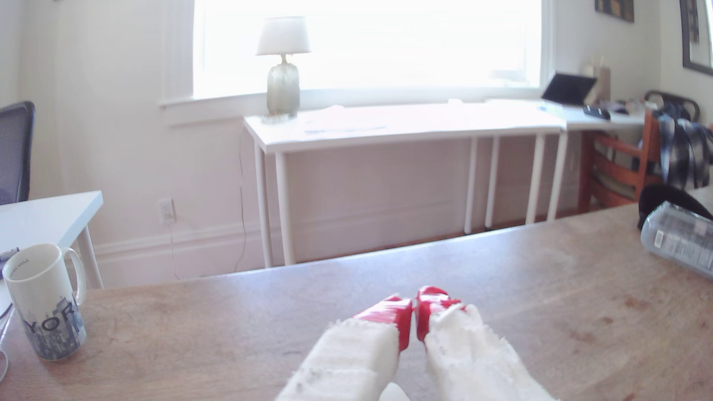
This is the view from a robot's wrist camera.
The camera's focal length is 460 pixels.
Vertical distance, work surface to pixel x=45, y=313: 66 millimeters
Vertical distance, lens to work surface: 300 millimeters
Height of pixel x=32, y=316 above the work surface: 66 millimeters
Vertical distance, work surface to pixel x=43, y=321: 57 millimeters
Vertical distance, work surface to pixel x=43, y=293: 87 millimeters
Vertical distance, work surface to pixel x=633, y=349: 0 millimeters
